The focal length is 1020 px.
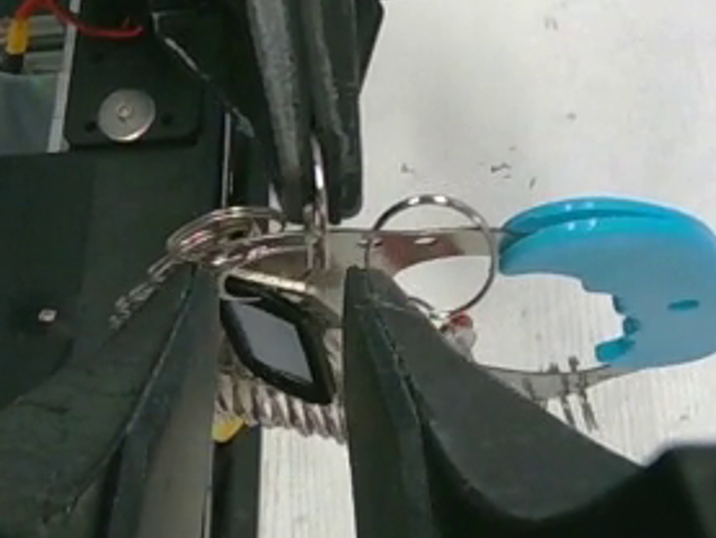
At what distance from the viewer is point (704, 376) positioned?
42.9 cm

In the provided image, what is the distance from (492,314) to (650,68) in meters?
0.143

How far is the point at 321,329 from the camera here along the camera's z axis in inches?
7.23

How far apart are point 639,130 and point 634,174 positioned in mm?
23

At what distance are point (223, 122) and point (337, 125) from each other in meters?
0.347

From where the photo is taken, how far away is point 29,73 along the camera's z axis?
526 millimetres

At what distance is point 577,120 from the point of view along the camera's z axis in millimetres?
477

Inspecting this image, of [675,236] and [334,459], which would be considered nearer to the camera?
[675,236]

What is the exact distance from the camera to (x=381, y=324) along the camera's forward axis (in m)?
0.117

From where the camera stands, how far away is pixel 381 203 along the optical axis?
18.72 inches

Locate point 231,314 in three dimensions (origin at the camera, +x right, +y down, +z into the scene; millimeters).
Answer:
(-23, 8, 186)

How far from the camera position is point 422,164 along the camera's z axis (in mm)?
480

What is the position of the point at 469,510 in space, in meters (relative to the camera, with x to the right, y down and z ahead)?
(0.007, 0.015, 0.065)

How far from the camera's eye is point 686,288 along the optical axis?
0.193 meters

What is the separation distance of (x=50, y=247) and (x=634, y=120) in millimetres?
282

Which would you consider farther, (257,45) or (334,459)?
(334,459)

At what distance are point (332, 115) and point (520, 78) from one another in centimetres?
34.1

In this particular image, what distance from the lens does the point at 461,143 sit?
48.1cm

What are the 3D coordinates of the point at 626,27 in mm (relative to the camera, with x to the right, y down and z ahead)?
(130, -117, 491)

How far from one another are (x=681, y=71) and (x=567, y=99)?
5.5cm
